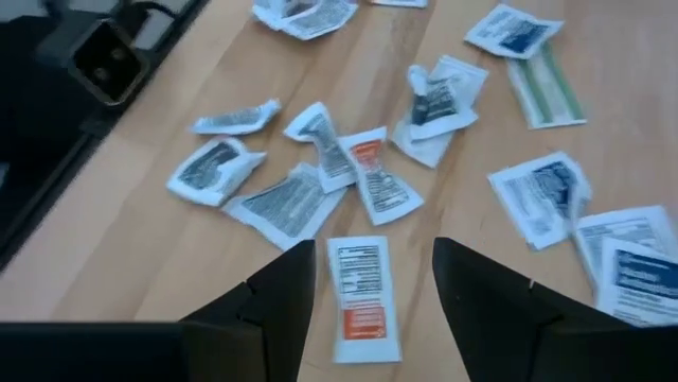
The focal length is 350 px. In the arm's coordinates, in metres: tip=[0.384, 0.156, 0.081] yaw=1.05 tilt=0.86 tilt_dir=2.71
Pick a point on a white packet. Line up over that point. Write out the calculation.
White packet: at (366, 343)
Going straight down, the gripper lands at: (379, 299)
Gap right in the picture ≈ -0.008 m
Gap up in the picture ≈ -0.021 m
Picture right, in the arm's axes = (cos(yaw), sin(yaw)) = (cos(1.05), sin(1.05)) = (0.498, 0.867)
Picture up, in the arm's axes = (-sin(yaw), cos(yaw)) = (-0.867, 0.498)
Move = gap right * picture right + gap up * picture up = -0.008 * (0.498, 0.867) + (-0.021) * (-0.867, 0.498) = (0.014, -0.017) m
Target = tip + move = (0.384, 0.156) + (0.014, -0.017) = (0.398, 0.139) m
Distance to move = sqrt(0.014^2 + (-0.017)^2) = 0.022 m
Lined up before moving (within 0.02 m)? 0.022 >= 0.02, so no
